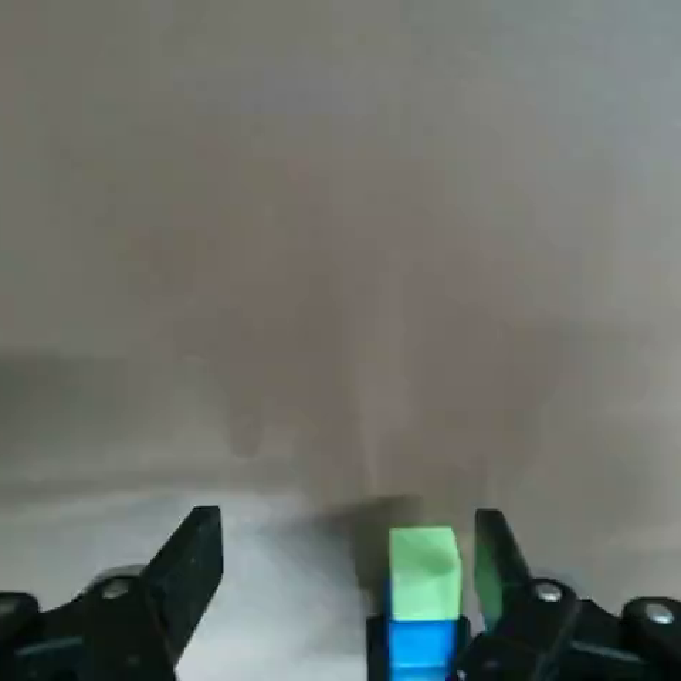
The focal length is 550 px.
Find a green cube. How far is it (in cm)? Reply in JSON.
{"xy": [426, 566], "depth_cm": 14.4}
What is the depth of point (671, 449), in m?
0.170
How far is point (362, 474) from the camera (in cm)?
16.8
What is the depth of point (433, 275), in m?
0.148
